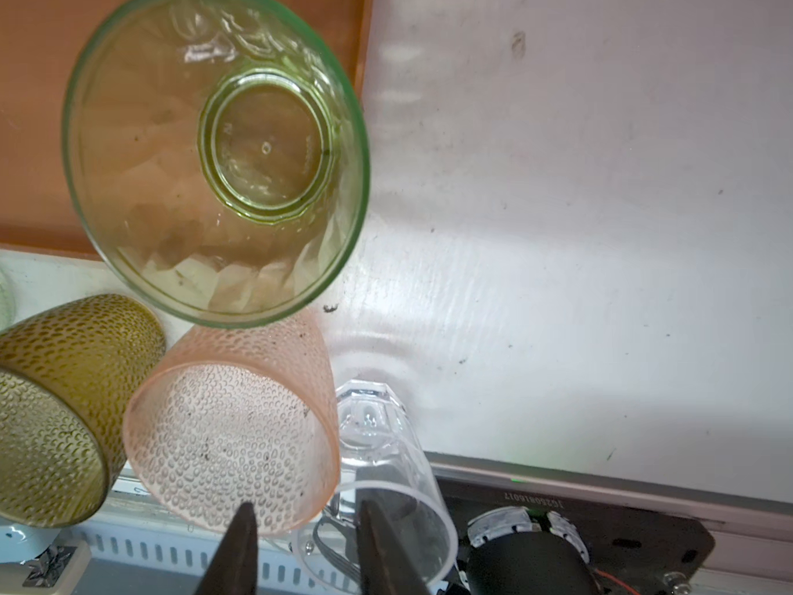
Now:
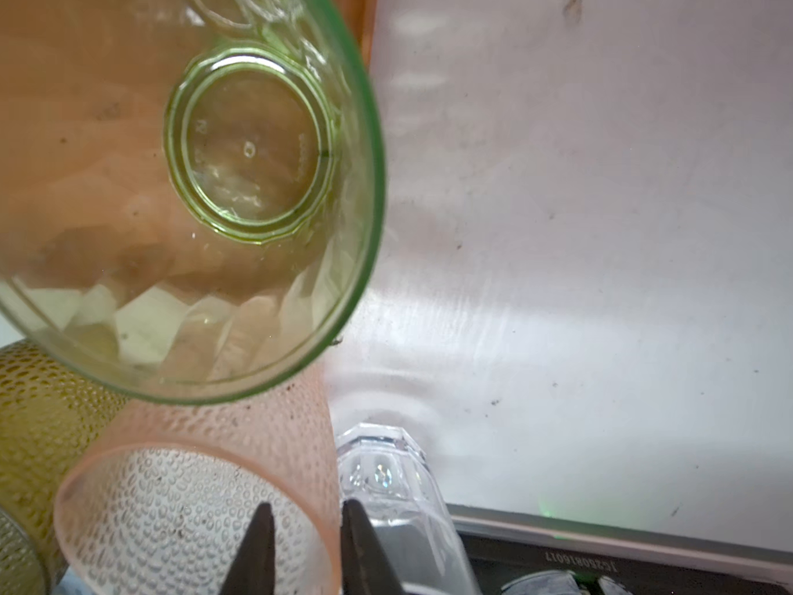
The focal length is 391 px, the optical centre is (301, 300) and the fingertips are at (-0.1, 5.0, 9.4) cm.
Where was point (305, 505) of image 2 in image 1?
[316, 409]
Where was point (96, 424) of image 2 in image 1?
[137, 368]
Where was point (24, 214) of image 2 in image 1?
[111, 192]
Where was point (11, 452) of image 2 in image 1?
[81, 379]
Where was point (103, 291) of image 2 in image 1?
[160, 254]
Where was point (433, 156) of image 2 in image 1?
[412, 156]
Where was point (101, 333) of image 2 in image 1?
[166, 279]
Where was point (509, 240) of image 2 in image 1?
[472, 225]
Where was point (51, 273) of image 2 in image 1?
[129, 237]
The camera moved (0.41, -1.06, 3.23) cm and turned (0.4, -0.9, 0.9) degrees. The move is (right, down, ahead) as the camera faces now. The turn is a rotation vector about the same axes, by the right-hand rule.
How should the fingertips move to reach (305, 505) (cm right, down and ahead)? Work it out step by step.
Same point in image 1: (316, 409)
Lens distortion: small
With the camera's turn undone = (316, 409) rotated by (-0.4, 0.9, -0.9) degrees = (324, 412)
Parallax in y = 412 - 505 = -93 px
Pixels from centre = 412 - 300 = 112 px
Depth = (focal length * move down - pixels from centre * move ahead) / parallax = (391 * (-1.06) - 112 * 3.23) / (-93) = (-414.46 - 361.76) / (-93) = -776.22 / (-93) = 8.3 cm
Right of the camera: about 0.1 cm
Down from the camera: about 4.1 cm
Offset = (right, down, depth) - fingertips = (0.1, 4.1, 8.3) - (-0.1, 5.0, 9.4) = (0.2, -0.9, -1.1) cm
Between the fingers? maybe
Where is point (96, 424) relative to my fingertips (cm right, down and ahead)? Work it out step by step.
Same point in image 1: (137, 368)
Lens distortion: small
With the camera's turn undone = (137, 368) rotated by (-0.4, 0.9, -0.9) degrees = (145, 373)
Parallax in y = 373 - 424 = -51 px
Pixels from centre = 373 - 300 = 73 px
Depth = (focal length * move down - pixels from centre * move ahead) / parallax = (391 * (-1.06) - 73 * 3.23) / (-51) = (-414.46 - 235.79) / (-51) = -650.25 / (-51) = 12.8 cm
Right of the camera: about -6.7 cm
Down from the camera: about 3.8 cm
Offset = (right, down, depth) - fingertips = (-6.7, 3.8, 12.8) - (-0.1, 5.0, 9.4) = (-6.6, -1.2, 3.4) cm
Between the fingers? no
